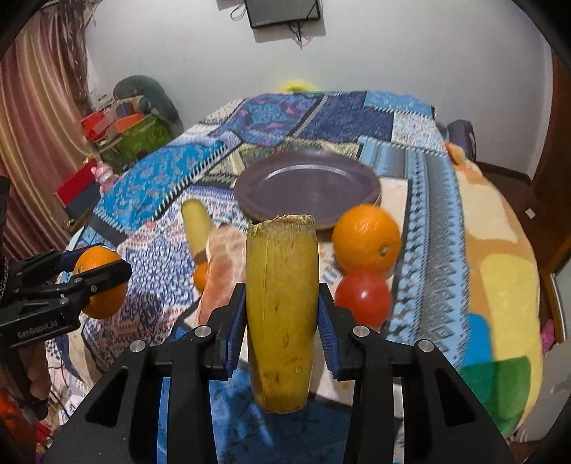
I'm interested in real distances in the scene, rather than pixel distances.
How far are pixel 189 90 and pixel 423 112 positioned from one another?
56.92 inches

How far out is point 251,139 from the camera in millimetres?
442

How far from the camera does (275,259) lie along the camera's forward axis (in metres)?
0.099

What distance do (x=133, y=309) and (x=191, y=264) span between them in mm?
88

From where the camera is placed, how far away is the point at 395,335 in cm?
15.4

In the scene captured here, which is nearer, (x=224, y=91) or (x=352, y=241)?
(x=352, y=241)

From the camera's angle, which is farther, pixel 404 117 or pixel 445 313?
pixel 404 117

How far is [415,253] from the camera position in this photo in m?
0.201

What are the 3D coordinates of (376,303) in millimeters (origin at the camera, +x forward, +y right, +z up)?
(145, 71, -48)

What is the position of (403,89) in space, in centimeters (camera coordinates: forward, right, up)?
(93.8, 73.9, 87.5)

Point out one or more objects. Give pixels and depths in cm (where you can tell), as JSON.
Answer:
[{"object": "dark brown plate", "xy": [307, 186], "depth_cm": 29.6}, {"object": "plush cushion", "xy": [500, 286]}, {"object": "red tomato", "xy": [364, 296], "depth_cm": 14.8}]

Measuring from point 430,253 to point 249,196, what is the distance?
22.9cm

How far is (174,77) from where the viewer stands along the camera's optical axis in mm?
1122

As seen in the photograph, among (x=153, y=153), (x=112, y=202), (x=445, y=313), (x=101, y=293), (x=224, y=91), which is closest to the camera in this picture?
(x=101, y=293)

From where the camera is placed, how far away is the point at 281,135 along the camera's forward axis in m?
0.446

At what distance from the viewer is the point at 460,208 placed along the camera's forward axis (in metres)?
0.221

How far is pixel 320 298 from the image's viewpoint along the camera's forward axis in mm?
104

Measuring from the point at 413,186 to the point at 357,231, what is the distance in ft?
0.545
